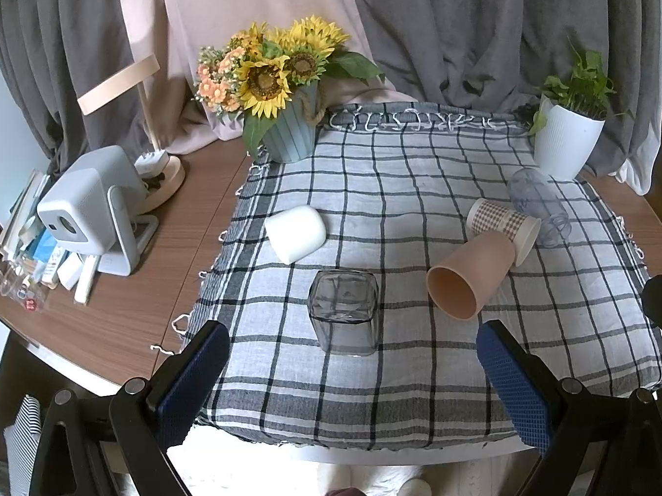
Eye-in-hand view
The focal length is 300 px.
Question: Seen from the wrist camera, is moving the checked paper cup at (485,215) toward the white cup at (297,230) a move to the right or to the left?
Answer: Left.

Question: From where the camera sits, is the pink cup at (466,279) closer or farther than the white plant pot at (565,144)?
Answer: Closer.

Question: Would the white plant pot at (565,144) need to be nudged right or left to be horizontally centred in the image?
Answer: Left.

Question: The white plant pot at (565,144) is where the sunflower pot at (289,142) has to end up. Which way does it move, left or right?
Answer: Right.

